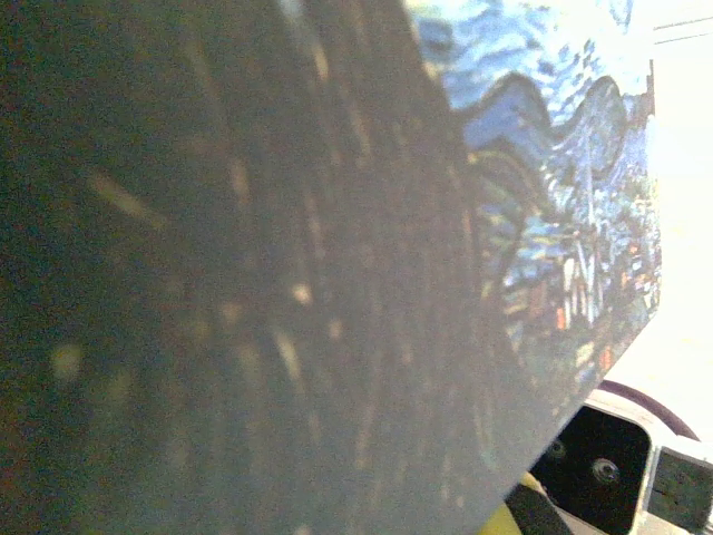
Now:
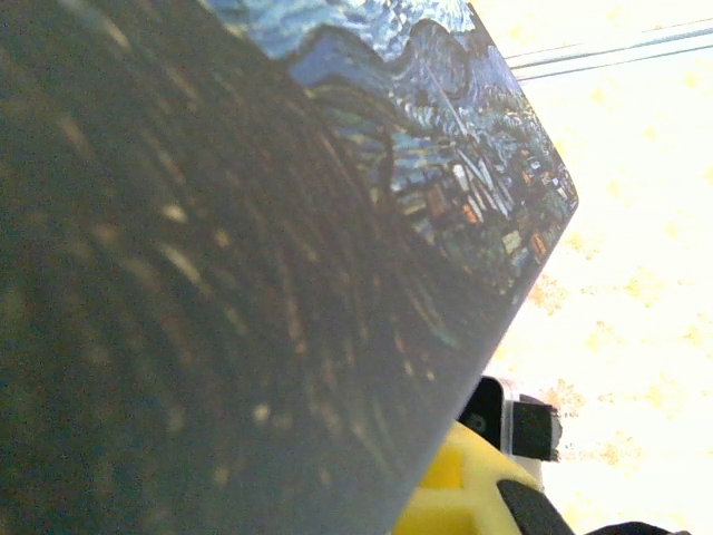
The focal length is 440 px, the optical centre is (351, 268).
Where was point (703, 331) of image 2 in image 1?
out of view
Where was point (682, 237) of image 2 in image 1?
out of view
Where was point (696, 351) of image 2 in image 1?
out of view
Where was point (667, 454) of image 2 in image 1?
out of view
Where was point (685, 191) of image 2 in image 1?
out of view
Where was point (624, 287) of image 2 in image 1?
out of view
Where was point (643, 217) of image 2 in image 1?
out of view
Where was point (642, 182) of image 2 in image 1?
out of view
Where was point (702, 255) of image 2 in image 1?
out of view
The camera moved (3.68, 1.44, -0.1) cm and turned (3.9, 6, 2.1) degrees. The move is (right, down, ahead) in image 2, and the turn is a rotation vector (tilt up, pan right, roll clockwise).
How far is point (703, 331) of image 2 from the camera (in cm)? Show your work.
Match in image 1: out of view, so can't triangulate
Depth ≈ 55.9 cm
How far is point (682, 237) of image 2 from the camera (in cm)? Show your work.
Match in image 1: out of view, so can't triangulate
Depth ≈ 58.3 cm
